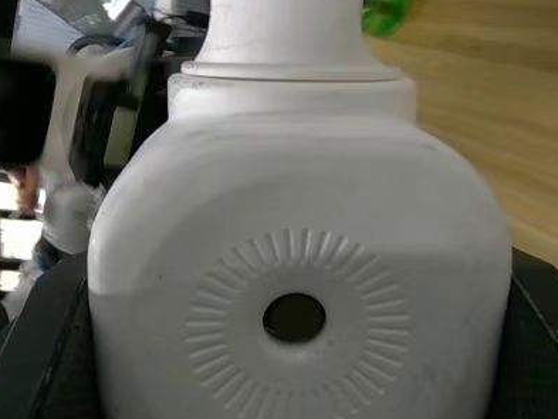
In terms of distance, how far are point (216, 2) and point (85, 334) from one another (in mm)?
49

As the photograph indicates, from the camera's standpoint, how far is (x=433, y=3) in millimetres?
397

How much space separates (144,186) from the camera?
69mm

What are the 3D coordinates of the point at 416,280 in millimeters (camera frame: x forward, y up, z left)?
(74, -9, -18)

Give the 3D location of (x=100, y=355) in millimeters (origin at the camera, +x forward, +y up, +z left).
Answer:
(74, -20, 24)

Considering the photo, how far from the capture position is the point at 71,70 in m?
0.20

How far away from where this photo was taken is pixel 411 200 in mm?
71

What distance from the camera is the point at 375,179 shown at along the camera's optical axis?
0.07 m

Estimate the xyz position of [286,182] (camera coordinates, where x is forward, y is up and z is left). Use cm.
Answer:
(6.9, 0.3, -0.1)

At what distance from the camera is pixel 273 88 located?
70 millimetres

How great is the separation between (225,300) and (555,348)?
40 millimetres

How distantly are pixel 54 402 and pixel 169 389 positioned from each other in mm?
18

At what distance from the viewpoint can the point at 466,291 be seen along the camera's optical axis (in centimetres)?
7.4

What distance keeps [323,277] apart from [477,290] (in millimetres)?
20

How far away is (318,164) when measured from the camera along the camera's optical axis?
6.9 cm

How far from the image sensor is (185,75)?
0.245 ft

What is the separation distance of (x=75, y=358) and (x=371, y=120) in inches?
1.91
